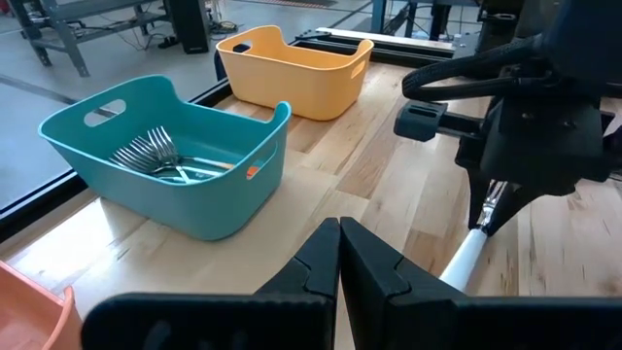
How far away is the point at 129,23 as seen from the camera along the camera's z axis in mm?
3333

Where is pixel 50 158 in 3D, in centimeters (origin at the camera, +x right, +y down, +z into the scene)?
(-158.3, -11.5, 187.5)

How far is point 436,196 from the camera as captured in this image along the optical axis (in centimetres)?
31.0

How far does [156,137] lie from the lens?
361 millimetres

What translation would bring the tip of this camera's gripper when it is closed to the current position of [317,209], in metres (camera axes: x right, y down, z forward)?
(-0.006, 0.011, 0.188)

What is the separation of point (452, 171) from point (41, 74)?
150.07 inches

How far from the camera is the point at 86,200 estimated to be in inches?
12.10

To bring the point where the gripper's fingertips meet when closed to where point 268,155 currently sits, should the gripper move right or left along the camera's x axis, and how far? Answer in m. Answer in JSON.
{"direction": "left", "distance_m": 0.048}

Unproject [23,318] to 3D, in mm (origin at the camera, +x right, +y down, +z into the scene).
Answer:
(-193, 94, 209)

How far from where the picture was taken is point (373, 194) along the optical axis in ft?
1.03

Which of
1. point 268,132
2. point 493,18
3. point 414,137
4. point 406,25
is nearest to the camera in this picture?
point 414,137

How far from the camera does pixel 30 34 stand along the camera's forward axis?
2.94 m

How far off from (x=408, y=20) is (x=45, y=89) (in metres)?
3.02

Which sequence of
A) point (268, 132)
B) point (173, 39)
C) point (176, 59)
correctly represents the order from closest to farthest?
point (268, 132) → point (176, 59) → point (173, 39)

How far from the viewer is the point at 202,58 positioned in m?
3.14

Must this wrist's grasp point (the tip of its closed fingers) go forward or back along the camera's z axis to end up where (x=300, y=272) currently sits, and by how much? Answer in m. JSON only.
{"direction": "back", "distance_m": 0.044}

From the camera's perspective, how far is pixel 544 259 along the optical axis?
0.25 m

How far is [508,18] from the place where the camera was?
47.9cm

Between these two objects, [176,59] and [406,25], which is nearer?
[406,25]

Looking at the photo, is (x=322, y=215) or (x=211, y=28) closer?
(x=322, y=215)

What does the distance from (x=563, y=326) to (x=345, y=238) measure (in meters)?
0.05

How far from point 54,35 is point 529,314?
421.7 cm

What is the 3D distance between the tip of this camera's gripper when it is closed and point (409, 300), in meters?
0.06

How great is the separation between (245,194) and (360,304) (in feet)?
0.62

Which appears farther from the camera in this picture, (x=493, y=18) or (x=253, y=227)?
(x=493, y=18)

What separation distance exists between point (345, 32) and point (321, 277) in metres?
0.74

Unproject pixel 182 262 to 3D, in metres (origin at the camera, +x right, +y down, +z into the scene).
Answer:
(-0.105, 0.068, 0.251)
